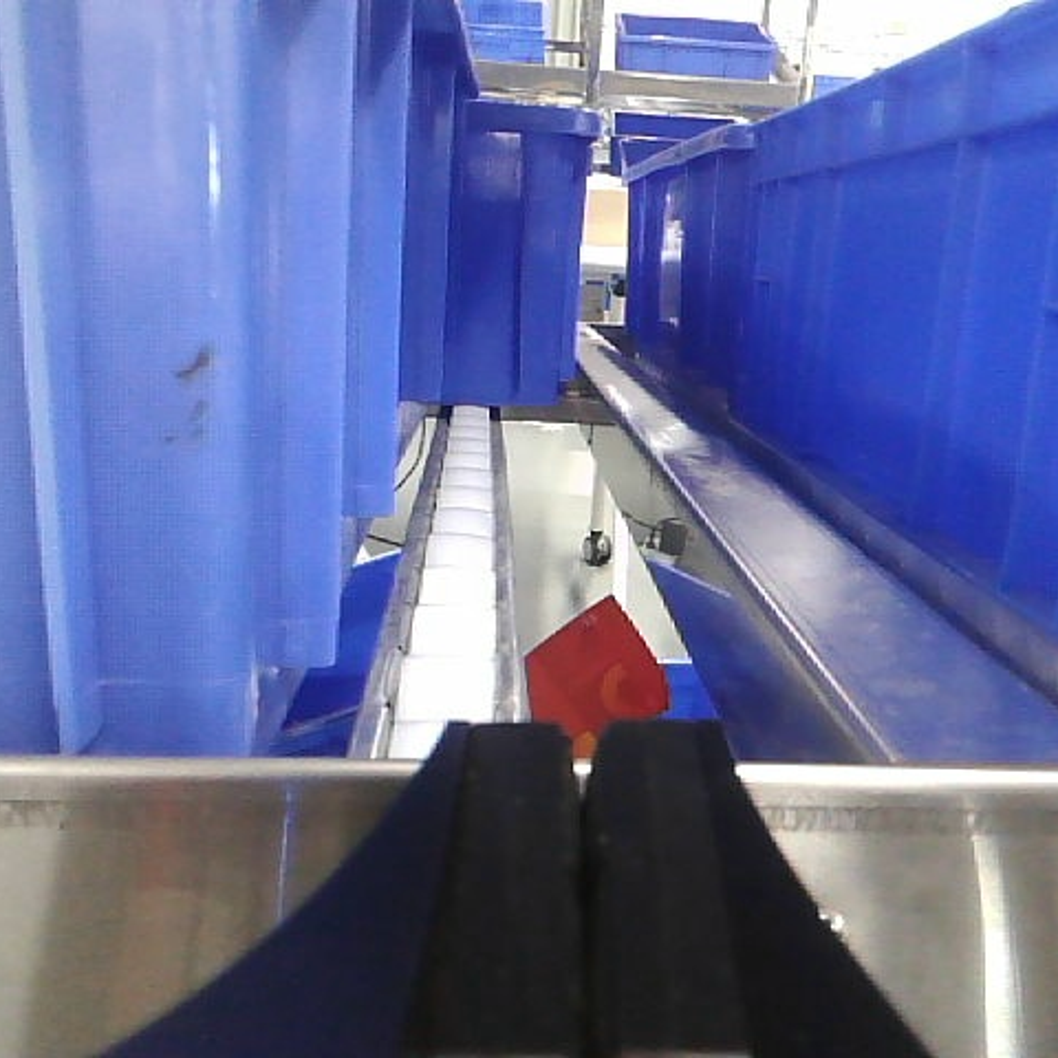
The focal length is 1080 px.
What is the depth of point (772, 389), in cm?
54.9
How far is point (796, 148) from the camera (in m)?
0.502
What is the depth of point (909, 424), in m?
0.388
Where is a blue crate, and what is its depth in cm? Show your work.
Pixel: (521, 155)
Edges: (499, 403), (531, 107)
Span in pixels = √((531 − 499)² + (403 − 107)²) = 298 px
Real span ≈ 17.4 cm
Depth = focal length × real span ÷ span in pixels = 1080 × 17.4 ÷ 298 = 63.1 cm
